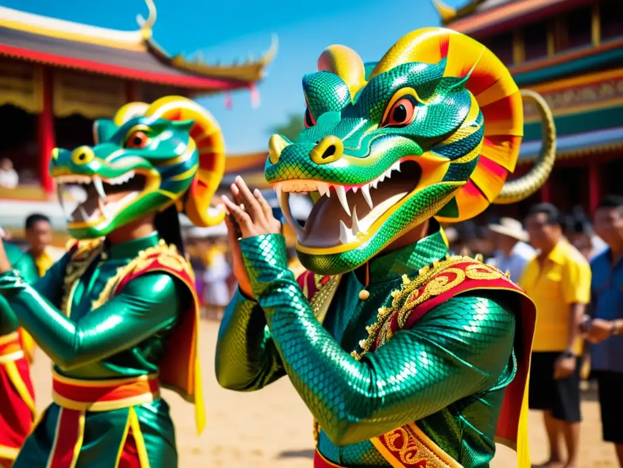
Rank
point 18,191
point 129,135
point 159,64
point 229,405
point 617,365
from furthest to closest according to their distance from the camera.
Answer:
point 159,64 > point 18,191 > point 229,405 > point 617,365 > point 129,135

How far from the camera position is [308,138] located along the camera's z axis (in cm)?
147

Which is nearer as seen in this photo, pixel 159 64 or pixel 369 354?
pixel 369 354

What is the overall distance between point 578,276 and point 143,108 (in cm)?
310

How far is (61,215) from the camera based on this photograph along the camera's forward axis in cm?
1406

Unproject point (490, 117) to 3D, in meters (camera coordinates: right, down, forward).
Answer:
(0.49, -0.32, 1.82)

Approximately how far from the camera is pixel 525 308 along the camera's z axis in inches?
59.7

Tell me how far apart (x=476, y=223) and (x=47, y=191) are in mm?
9439

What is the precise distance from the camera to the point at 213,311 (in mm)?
14641

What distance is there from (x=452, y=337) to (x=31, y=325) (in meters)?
1.44

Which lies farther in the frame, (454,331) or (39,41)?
(39,41)

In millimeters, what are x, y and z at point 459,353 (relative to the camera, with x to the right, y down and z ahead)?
(294, 238, 1329)

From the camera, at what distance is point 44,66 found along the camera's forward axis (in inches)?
571

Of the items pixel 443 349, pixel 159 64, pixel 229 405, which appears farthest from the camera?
pixel 159 64

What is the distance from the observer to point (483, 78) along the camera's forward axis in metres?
1.76

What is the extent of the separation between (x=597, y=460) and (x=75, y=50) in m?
14.0

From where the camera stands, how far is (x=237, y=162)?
22.4 m

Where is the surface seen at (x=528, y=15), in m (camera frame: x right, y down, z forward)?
(4.92, -4.95, 15.12)

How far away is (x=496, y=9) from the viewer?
674 inches

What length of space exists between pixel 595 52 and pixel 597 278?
10.3 metres

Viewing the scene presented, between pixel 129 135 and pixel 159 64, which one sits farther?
pixel 159 64

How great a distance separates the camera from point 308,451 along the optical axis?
5.12 m

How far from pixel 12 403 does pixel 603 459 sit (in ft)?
12.6
